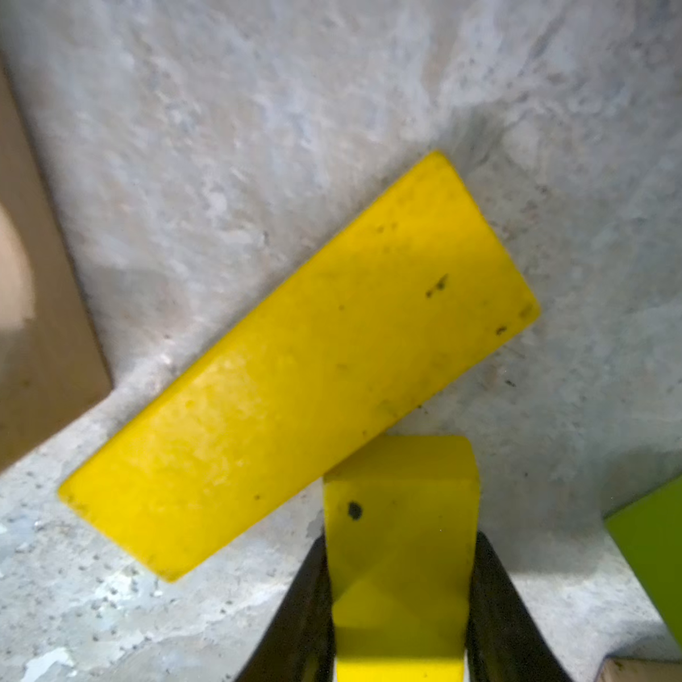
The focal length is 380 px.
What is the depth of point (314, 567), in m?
0.08
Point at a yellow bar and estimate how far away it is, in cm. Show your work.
Location: (411, 296)
Endpoints: (244, 317), (355, 450)
Size in pixels = sqrt((355 - 244)^2 + (450 - 317)^2) = 173 px
Physical size ≈ 2.9 cm
Distance = focal length * physical size / size in pixels = 380 * 2.9 / 173 = 6.4 cm
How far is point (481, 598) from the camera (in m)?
0.07
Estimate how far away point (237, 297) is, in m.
0.07
